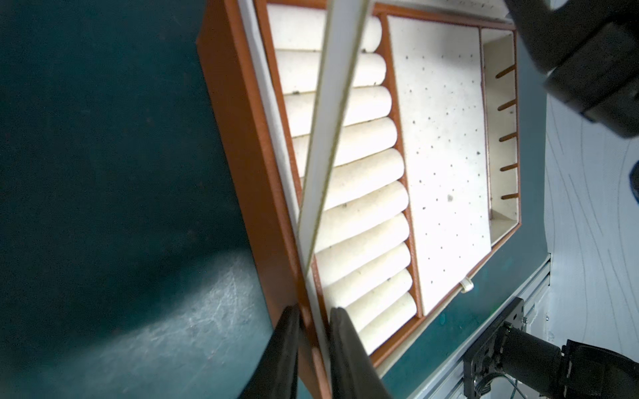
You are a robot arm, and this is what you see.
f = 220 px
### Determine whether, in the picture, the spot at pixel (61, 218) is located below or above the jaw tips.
above

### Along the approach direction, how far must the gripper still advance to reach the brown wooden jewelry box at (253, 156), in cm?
roughly 1.6cm

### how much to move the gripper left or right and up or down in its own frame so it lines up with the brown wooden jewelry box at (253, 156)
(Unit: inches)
left by 0.9in; up by 2.5in

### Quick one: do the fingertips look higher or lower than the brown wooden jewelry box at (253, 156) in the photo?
lower

